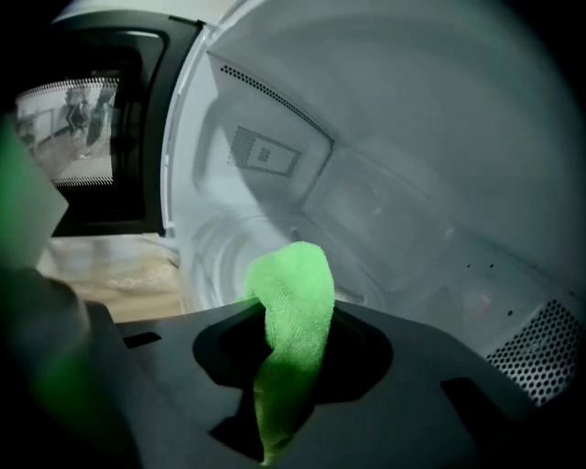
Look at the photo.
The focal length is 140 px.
1. how far away is the point at (x=251, y=215) from the camera in this shot
0.225 m
2. Depth check: which is nearer the camera, the point at (x=252, y=121) or the point at (x=190, y=130)?
The point at (x=190, y=130)
3. At what distance from the camera does the point at (x=290, y=122) appear?
0.167 m
4. Now determine: the point at (x=238, y=212) or the point at (x=309, y=157), which is farther from the camera?
The point at (x=309, y=157)
